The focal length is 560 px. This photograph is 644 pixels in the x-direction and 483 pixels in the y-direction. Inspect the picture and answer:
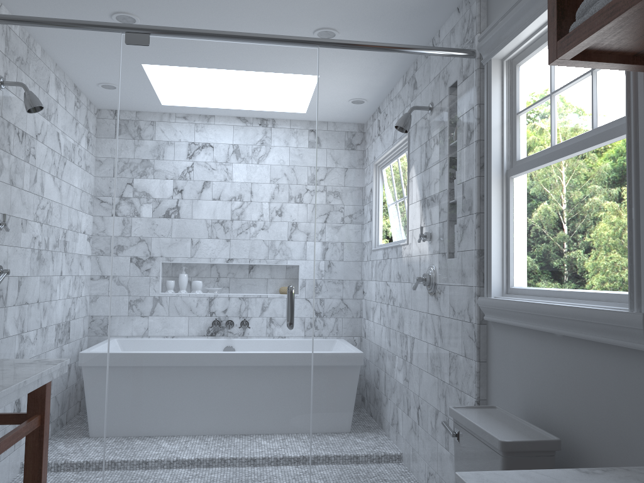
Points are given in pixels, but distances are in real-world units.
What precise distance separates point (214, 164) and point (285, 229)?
1.25m

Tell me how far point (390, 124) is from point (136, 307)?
12.4ft

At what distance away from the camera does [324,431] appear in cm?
536

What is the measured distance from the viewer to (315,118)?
24.8ft

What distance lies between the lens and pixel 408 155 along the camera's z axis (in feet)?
21.4

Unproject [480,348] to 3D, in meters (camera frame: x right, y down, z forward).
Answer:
(0.68, 0.46, 2.41)

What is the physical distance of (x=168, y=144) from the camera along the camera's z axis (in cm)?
709

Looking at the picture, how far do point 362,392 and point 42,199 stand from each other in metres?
4.01

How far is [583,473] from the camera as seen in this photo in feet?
4.23

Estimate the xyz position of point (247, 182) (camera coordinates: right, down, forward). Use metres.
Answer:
(-0.94, -0.75, 7.00)

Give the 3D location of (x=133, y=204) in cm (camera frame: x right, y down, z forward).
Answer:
(-226, -45, 669)

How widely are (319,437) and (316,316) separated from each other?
5.10 feet

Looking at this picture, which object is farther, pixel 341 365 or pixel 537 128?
pixel 537 128

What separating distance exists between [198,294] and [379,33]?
4.02 metres

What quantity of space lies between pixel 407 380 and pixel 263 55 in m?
4.08

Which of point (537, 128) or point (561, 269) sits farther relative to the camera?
point (537, 128)

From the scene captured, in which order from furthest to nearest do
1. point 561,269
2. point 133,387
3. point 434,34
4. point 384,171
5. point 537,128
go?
1. point 537,128
2. point 561,269
3. point 384,171
4. point 133,387
5. point 434,34

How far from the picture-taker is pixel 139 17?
2.93m

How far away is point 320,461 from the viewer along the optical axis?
487cm

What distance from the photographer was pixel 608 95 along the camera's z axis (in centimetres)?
1285

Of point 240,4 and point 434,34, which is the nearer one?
point 240,4

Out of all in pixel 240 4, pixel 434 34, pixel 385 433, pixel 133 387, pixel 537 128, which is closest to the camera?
pixel 240 4

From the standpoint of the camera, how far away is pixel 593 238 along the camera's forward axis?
12314 mm
